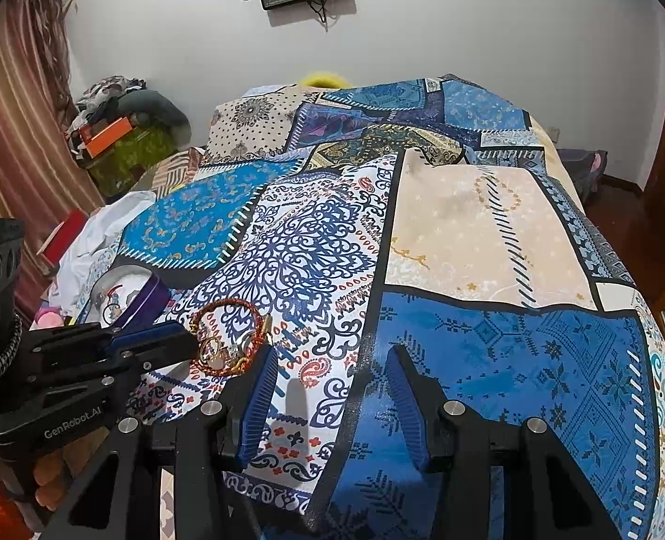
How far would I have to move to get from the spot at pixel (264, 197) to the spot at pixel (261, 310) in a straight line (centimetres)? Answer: 18.4 centimeters.
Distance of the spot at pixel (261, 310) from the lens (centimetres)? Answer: 16.9 centimeters.
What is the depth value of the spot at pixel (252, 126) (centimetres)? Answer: 56.8 centimeters.
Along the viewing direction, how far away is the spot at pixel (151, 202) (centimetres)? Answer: 87.3 centimeters.
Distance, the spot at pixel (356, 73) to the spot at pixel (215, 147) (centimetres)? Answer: 95.6 centimeters.
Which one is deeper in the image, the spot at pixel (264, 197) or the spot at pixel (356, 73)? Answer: The spot at pixel (356, 73).
